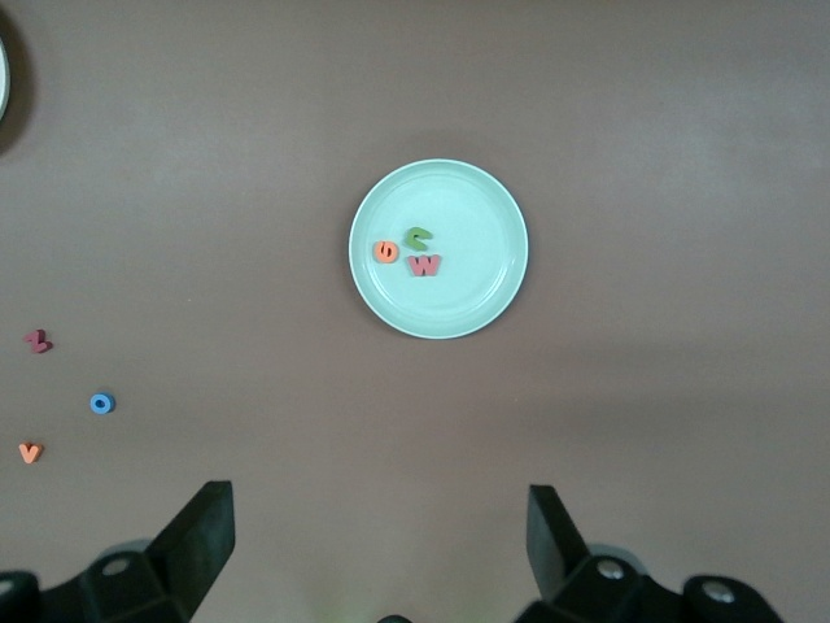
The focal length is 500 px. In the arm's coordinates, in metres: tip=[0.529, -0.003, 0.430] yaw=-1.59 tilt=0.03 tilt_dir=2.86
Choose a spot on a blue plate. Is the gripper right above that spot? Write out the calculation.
Blue plate: at (454, 200)
Spot straight below the gripper: (408, 312)
Gap right in the picture ≈ 0.055 m
Gap up in the picture ≈ 0.127 m
Picture right, in the arm's axes = (cos(yaw), sin(yaw)) = (cos(-1.59), sin(-1.59)) = (-0.019, -1.000)
Picture up, in the arm's axes = (-sin(yaw), cos(yaw)) = (1.000, -0.019)
Move = gap right · picture right + gap up · picture up = 0.055 · (-0.019, -1.000) + 0.127 · (1.000, -0.019) = (0.126, -0.057) m
Target = tip + move = (0.529, -0.003) + (0.126, -0.057) = (0.655, -0.060) m
Length of the move = √(0.126² + (-0.057)²) = 0.138 m
Lined up (within 0.02 m)? 0.138 ≥ 0.02, so no
